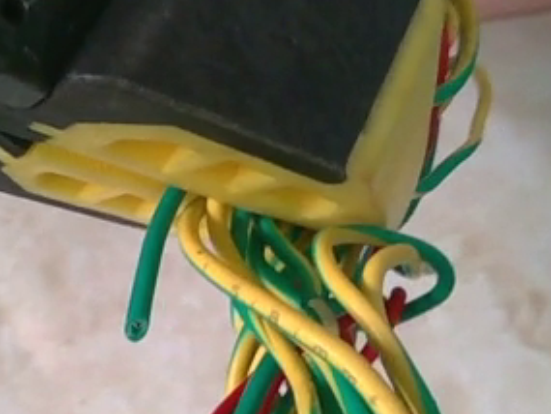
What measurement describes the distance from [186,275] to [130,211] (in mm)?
266

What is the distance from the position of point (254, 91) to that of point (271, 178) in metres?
0.016

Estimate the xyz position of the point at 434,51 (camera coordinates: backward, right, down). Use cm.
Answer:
(-11.2, 2.2, -2.1)

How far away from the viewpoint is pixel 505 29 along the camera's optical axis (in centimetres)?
40.1

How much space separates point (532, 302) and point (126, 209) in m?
0.247

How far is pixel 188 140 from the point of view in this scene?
89 mm

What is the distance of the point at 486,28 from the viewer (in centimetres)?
40.6

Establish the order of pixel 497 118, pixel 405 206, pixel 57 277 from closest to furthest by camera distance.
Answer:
pixel 405 206 → pixel 497 118 → pixel 57 277

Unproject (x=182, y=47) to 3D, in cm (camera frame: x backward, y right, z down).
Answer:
(-8.2, -1.0, -1.7)

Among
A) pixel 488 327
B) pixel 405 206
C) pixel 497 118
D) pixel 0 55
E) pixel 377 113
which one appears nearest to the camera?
pixel 0 55

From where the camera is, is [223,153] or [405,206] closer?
[223,153]

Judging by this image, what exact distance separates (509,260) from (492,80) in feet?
0.317

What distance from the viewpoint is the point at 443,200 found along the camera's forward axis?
0.364 metres

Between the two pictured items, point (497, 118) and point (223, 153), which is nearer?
point (223, 153)

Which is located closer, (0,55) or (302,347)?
(0,55)

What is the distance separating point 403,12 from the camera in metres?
0.106

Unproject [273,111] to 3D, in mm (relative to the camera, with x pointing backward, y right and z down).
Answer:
(-90, 0, -11)

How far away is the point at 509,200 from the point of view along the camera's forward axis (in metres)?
0.355

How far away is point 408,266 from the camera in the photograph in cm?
12.1

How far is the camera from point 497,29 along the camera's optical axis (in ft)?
1.322

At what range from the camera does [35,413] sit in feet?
1.220

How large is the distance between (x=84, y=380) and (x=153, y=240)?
284mm
